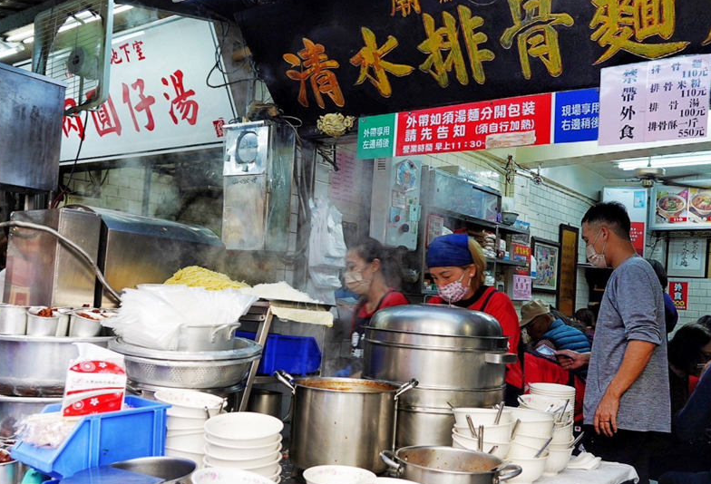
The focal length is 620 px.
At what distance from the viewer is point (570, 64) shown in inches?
153

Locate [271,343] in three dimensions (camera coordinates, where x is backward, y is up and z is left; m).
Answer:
(-2.83, -0.46, 0.38)

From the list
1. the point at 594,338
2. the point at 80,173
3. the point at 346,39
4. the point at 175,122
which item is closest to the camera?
the point at 594,338

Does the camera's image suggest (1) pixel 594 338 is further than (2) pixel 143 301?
Yes

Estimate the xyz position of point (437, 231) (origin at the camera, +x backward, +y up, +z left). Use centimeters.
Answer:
(-669, 11, -89)

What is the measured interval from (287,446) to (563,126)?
2.62 metres

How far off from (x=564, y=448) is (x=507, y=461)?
0.36 meters

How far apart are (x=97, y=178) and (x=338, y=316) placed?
10.5 ft

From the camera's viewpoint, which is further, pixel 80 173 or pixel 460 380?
pixel 80 173

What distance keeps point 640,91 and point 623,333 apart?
1.46 meters

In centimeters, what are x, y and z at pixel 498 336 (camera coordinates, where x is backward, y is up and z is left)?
(-246, -38, -58)

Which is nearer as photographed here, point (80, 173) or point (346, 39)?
point (346, 39)

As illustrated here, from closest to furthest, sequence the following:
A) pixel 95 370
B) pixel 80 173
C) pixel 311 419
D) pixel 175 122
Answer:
1. pixel 95 370
2. pixel 311 419
3. pixel 175 122
4. pixel 80 173

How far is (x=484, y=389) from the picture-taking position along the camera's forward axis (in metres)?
2.38

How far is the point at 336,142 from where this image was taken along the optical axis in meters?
5.20

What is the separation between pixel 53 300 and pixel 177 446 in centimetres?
154

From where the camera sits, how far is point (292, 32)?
4.78 metres

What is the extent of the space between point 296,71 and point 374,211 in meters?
1.56

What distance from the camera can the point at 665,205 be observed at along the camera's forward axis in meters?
10.8

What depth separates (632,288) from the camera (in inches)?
126

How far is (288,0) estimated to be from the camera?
4659mm

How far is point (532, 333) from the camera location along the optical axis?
5153 mm

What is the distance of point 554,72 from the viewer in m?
3.96
